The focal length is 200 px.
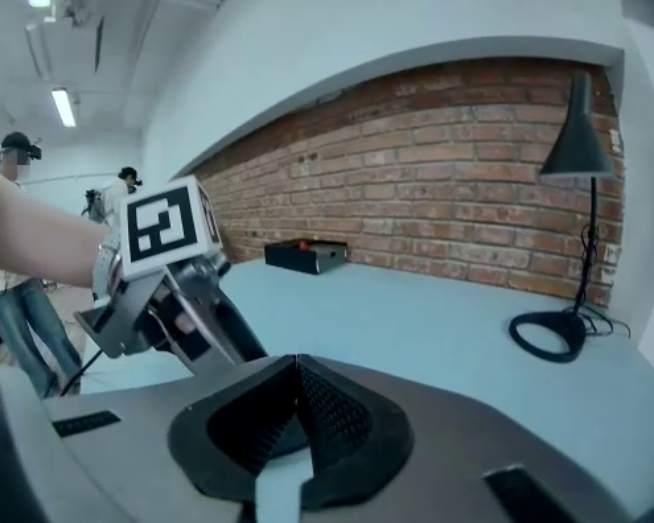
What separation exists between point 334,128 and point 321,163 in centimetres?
14.8

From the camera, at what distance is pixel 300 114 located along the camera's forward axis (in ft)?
2.553

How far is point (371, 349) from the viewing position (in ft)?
0.981

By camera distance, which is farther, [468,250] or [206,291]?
[468,250]

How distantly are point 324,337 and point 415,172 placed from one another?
22.22 inches

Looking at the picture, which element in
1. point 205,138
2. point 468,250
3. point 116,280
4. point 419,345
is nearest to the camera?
point 116,280

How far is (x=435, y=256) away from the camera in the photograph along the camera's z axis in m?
0.608

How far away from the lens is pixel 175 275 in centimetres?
10.4

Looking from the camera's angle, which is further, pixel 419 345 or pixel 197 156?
pixel 197 156

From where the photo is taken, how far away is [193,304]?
11.2 cm

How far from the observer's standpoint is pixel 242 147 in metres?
1.056

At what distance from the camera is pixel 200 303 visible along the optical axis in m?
0.118

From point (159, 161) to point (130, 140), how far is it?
245.4 cm

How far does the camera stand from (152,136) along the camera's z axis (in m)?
2.109

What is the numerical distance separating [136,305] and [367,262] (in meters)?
0.713

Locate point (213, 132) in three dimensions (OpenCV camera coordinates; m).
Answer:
(-0.698, -0.830, 1.009)

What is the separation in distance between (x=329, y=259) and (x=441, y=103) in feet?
2.035

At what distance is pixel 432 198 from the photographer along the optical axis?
0.579 meters

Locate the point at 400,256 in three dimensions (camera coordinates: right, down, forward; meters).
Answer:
(0.253, -0.016, 0.674)

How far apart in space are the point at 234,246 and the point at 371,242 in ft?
3.274

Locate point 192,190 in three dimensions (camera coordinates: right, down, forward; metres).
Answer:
(-0.094, -0.051, 0.117)

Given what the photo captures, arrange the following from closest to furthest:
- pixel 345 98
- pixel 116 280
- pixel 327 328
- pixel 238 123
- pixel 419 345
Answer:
1. pixel 116 280
2. pixel 419 345
3. pixel 327 328
4. pixel 345 98
5. pixel 238 123

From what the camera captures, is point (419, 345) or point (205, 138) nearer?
point (419, 345)
